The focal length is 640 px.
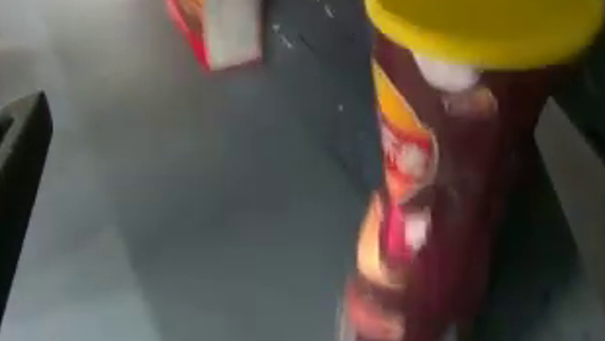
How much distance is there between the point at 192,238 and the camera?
1.335 ft

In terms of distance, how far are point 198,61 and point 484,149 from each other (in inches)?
14.10

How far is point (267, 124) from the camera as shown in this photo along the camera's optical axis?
1.593ft

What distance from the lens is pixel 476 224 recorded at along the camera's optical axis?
0.25 m

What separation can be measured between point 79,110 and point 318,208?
7.96 inches

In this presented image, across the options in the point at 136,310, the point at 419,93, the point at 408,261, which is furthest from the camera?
the point at 136,310

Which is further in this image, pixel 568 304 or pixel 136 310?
pixel 136 310

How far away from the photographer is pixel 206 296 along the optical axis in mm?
377

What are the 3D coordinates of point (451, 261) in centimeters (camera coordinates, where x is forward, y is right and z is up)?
(26.3, 5.8, -3.6)

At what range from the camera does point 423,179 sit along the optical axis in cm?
23.0

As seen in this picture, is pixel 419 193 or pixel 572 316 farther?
pixel 572 316

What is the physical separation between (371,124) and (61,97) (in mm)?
248

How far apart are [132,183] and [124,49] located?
15.6 centimetres

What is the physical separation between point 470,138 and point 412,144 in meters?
0.02

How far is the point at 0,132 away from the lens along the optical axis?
0.10 metres

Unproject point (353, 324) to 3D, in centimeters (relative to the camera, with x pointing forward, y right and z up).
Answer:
(32.6, 2.5, -7.6)

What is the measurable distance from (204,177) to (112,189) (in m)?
0.06

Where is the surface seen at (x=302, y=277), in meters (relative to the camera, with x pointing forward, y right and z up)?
(0.392, 0.000, -0.064)

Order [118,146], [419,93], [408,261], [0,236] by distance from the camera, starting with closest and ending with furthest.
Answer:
[0,236], [419,93], [408,261], [118,146]

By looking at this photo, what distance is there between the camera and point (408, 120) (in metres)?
0.21

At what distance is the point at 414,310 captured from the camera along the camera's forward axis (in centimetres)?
29.1

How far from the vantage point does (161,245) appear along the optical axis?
40.0 centimetres
